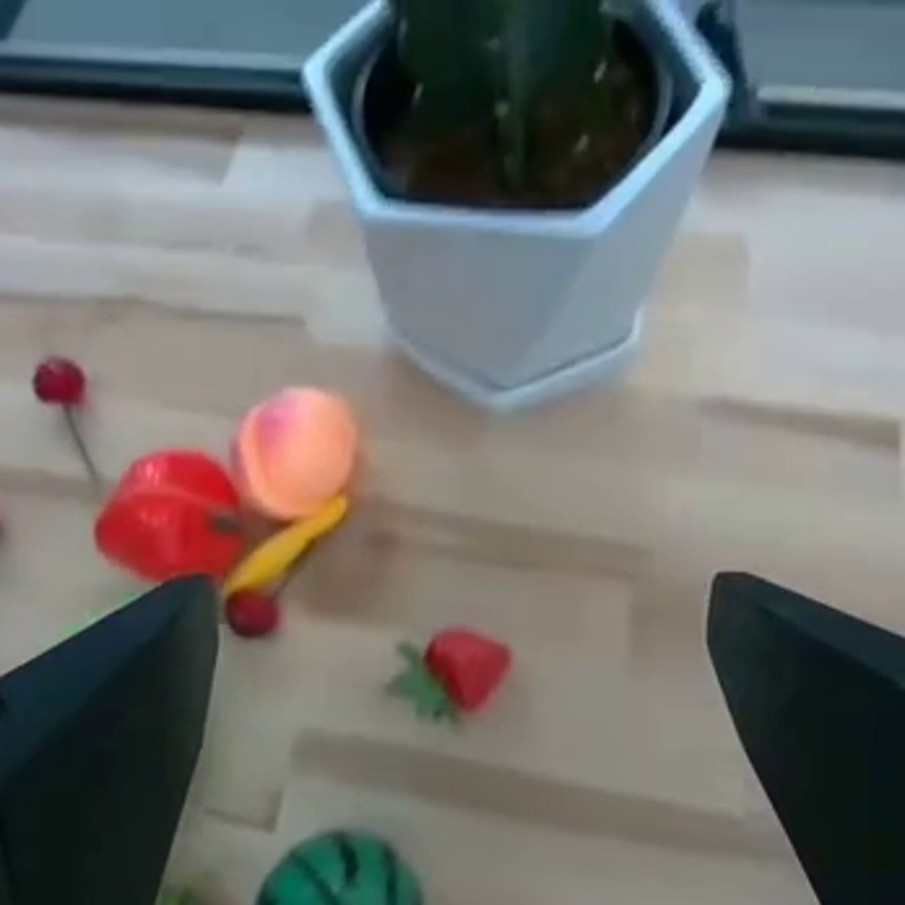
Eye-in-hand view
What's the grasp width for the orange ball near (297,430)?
About 0.052m, judging by the image.

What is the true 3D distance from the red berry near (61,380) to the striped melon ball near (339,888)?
It's about 0.268m.

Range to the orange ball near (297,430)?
0.362m.

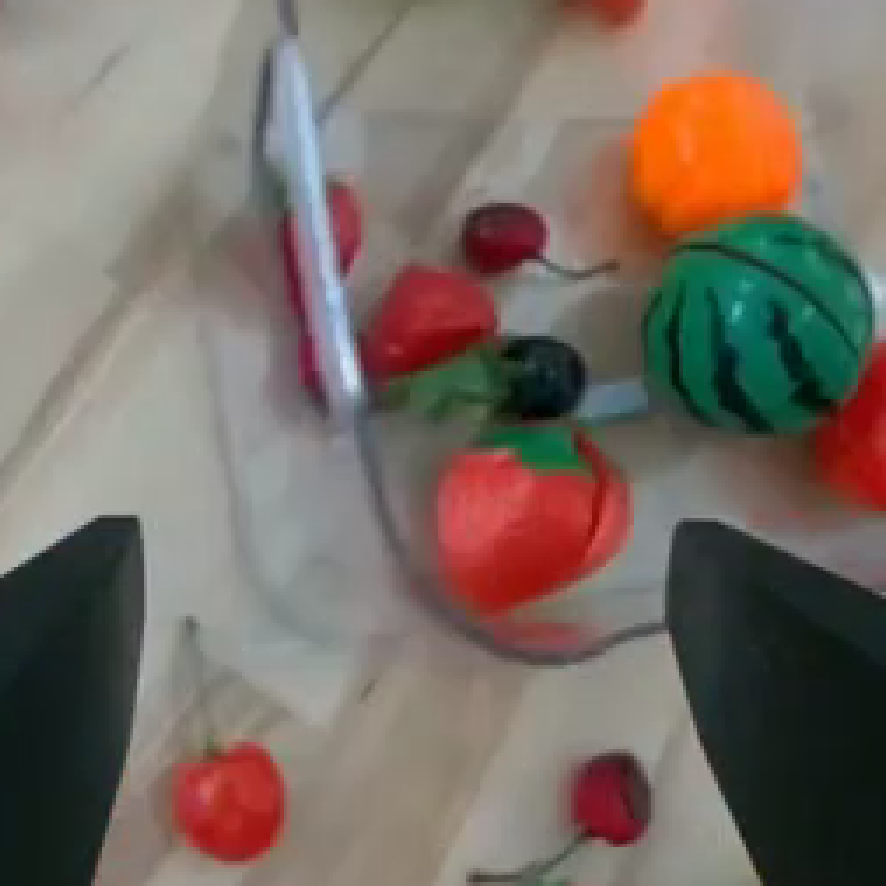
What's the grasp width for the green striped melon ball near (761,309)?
About 0.059m, judging by the image.

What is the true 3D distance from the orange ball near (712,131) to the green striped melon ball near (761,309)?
It's about 0.065m.

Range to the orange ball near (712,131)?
0.334m.

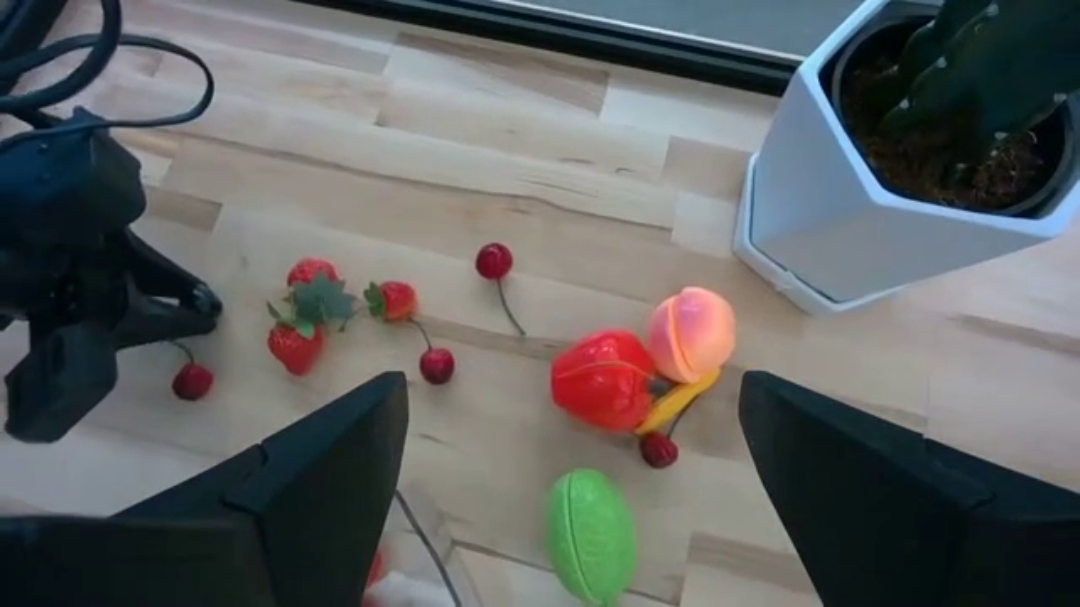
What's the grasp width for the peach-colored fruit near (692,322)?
About 0.054m, judging by the image.

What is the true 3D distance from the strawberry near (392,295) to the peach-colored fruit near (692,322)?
It's about 0.188m.

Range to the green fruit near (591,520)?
0.290m.

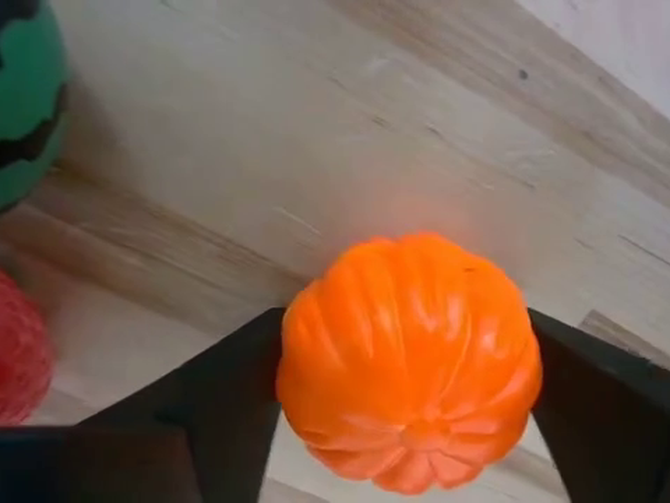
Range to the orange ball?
0.077m.

